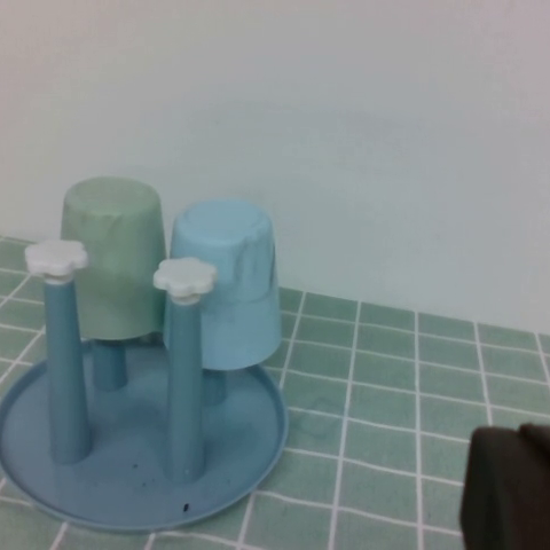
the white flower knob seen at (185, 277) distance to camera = 11.8 inches
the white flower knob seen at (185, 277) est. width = 1.0 inches
